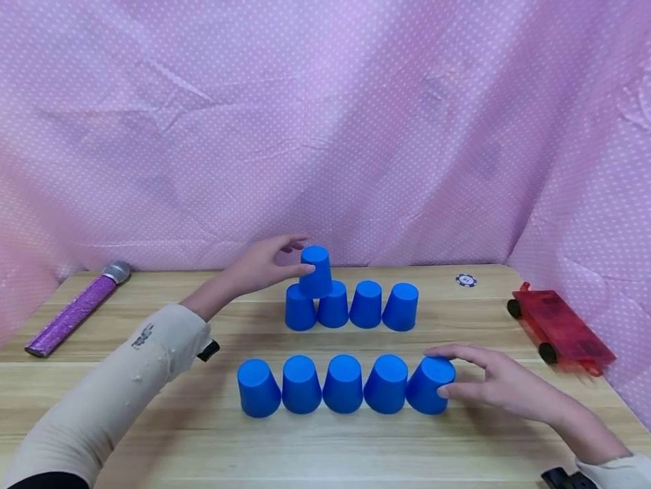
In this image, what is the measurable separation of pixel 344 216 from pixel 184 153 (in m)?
0.326

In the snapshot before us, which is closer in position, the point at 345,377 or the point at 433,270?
the point at 345,377

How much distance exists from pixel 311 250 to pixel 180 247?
0.329 meters

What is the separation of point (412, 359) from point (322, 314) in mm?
170

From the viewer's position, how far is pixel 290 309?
1.807ft

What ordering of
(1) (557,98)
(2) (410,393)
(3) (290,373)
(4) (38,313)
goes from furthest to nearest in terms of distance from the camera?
(4) (38,313)
(1) (557,98)
(2) (410,393)
(3) (290,373)

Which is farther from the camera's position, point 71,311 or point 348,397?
point 71,311

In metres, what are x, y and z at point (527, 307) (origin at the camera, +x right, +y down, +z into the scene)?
(0.352, 0.123, 0.575)

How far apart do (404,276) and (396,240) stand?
9.4cm

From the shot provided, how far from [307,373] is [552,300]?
0.465 metres

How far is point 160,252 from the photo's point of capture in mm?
666

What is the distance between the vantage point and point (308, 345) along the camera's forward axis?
0.547m

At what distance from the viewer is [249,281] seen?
1.354 feet

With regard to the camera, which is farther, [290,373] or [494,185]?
[494,185]

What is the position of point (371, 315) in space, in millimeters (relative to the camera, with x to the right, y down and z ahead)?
(82, 143, 572)

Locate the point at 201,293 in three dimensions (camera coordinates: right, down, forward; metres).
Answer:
(-0.157, 0.069, 0.389)

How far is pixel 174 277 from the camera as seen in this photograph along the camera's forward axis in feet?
2.234

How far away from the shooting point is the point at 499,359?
0.387 m

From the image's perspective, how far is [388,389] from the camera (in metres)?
0.424

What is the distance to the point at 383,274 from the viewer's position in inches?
27.36

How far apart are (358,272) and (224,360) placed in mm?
341

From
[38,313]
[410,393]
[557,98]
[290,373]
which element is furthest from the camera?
[38,313]

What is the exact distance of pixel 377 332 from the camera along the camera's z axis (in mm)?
571
